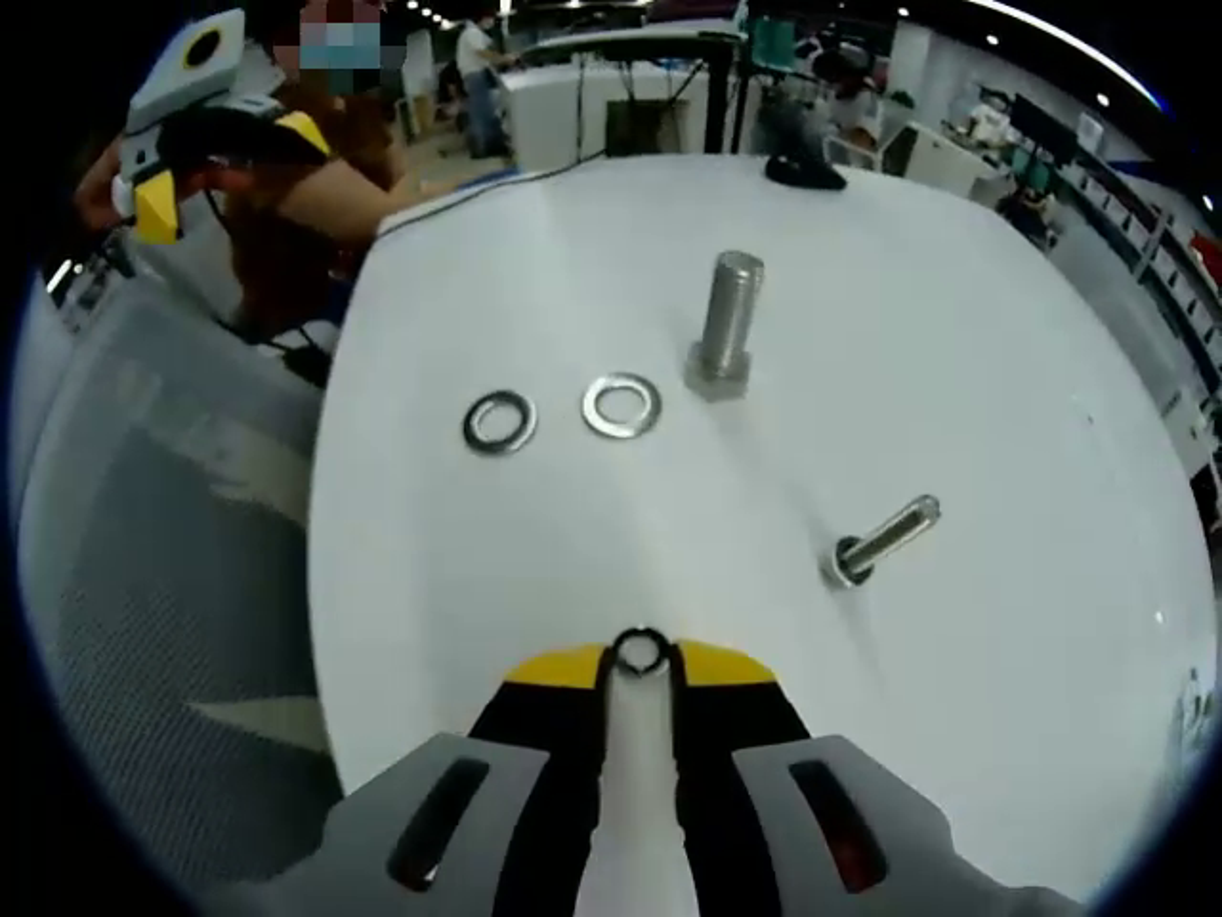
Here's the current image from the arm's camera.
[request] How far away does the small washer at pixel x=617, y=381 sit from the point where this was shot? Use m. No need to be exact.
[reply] 0.19
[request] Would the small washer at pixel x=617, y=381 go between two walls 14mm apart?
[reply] Nope
